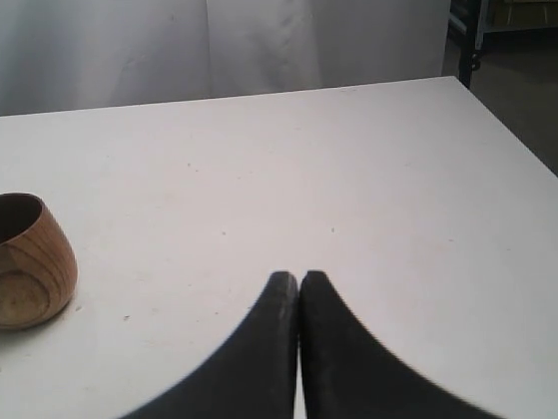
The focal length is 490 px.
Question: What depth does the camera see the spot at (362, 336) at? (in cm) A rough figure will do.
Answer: Estimated at 9 cm.

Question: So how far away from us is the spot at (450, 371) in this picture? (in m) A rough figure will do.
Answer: The depth is 0.30 m.

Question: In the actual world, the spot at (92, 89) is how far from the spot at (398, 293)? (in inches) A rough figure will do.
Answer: That's roughly 27 in.

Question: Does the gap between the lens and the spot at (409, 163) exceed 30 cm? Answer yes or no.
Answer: Yes.

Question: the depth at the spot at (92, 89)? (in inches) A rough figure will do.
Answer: Somewhere near 33 in.

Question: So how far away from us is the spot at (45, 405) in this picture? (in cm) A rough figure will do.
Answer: Maybe 30 cm.

